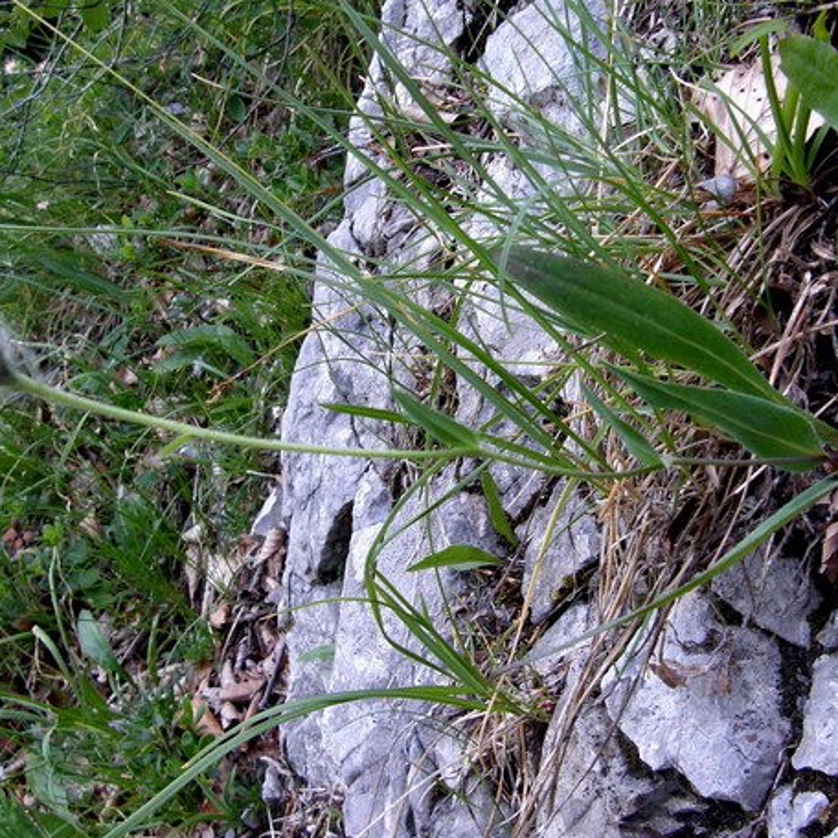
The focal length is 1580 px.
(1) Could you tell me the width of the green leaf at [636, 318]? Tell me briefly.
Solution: 1.5 centimeters, roughly.
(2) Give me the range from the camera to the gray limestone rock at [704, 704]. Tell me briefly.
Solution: Estimated at 35.9 centimeters.
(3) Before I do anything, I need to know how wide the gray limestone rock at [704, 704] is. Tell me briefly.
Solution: 4.4 centimeters, roughly.
